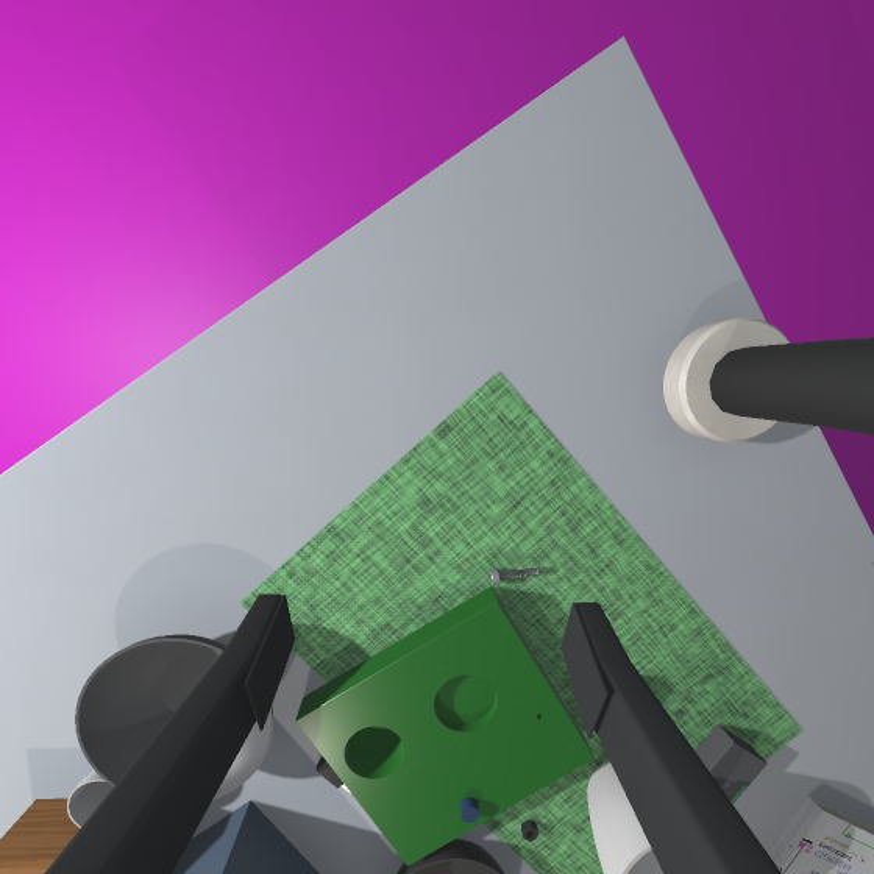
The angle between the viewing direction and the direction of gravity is 9 degrees.
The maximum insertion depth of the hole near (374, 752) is 0.02 meters.
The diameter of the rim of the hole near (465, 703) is 0.05 meters.
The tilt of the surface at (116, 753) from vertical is 37 degrees.
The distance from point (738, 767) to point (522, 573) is 0.26 meters.
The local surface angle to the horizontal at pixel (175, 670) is 2 degrees.
